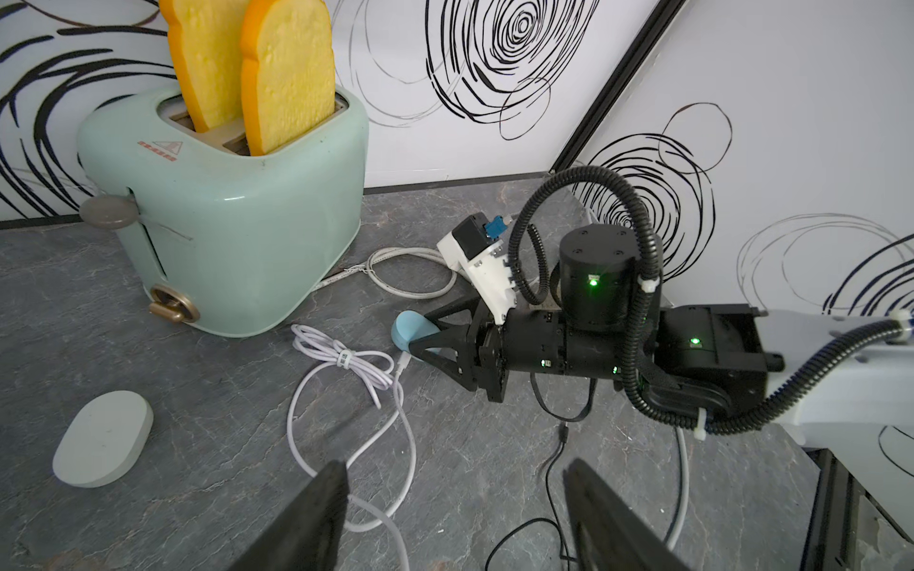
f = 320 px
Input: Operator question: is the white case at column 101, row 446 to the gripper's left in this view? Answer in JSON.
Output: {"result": true}
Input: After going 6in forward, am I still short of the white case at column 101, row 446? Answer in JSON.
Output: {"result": false}
